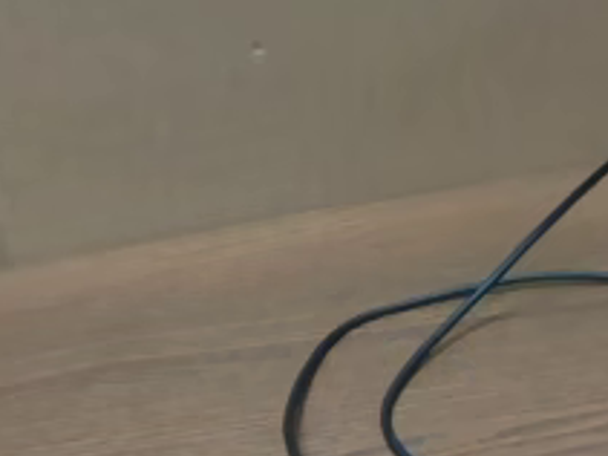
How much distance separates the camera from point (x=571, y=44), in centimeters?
About 61.8 centimeters
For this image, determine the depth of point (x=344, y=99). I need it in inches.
About 24.3 inches
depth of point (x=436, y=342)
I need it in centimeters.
About 46.8 centimeters
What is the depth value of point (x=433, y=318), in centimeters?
About 49.6 centimeters
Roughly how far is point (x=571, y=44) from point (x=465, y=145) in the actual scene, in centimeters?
About 9.0 centimeters
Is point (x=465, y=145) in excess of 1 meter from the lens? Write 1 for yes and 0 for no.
0
